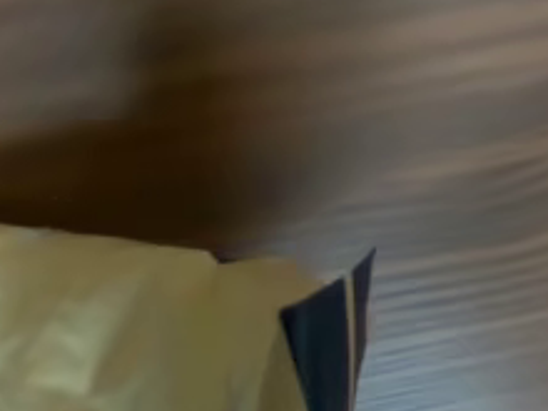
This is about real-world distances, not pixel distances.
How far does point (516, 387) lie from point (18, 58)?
147 millimetres

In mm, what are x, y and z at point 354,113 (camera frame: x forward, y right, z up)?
(186, 19, 21)

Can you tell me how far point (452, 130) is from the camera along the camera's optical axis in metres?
0.188

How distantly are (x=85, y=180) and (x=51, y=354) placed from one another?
0.147 ft

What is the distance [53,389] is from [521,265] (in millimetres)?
119

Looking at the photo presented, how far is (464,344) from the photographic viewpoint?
0.671ft

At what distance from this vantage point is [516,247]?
0.197 m

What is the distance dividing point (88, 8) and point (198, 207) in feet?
0.165

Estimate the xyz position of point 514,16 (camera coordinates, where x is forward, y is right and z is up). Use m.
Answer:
(0.181, 0.054, 0.042)

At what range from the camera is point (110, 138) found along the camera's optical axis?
0.610 feet

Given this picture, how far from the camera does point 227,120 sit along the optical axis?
186mm

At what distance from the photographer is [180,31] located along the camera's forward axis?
0.590 ft

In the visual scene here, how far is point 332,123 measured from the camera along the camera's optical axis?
0.613ft

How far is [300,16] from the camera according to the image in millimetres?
180

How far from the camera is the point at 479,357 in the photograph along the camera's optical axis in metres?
0.206

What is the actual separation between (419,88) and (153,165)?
0.064 metres

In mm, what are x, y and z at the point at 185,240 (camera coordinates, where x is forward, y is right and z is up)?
(194, -21, -9)

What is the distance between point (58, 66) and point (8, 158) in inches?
0.97
